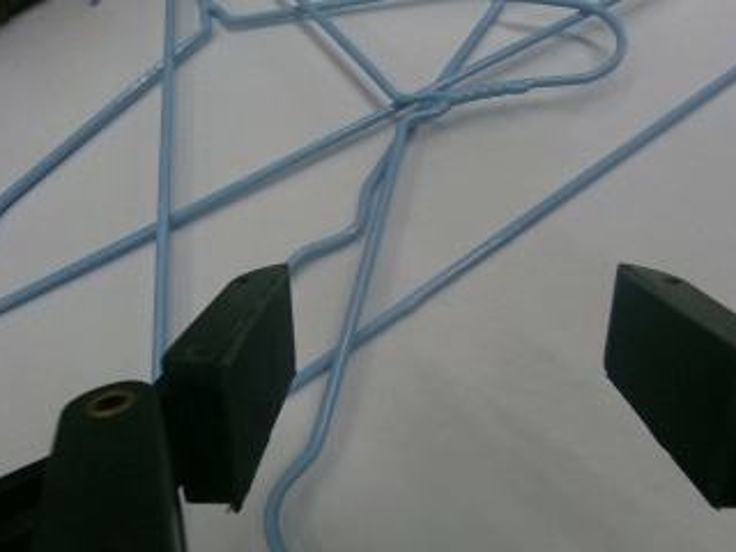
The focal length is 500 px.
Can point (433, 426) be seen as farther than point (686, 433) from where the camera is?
Yes

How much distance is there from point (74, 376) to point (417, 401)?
0.121m

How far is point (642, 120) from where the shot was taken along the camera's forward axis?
7.77 inches

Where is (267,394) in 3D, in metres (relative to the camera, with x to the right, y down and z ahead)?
(-0.016, 0.019, 0.083)

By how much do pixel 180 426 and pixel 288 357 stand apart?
0.028m

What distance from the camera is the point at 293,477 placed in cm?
15.6

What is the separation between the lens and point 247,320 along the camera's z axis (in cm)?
7.7

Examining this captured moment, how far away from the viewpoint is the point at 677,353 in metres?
0.074

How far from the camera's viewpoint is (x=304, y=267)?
7.46 inches

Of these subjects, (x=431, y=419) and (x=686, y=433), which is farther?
(x=431, y=419)

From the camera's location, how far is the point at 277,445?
16.2 centimetres

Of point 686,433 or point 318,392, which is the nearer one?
point 686,433

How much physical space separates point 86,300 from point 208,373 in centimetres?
15.6

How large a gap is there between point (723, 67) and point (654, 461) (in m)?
0.172

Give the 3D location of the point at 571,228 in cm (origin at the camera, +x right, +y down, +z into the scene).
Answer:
(7.6, -1.7, 18.1)

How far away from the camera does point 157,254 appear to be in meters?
0.199

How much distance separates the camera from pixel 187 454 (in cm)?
7.0
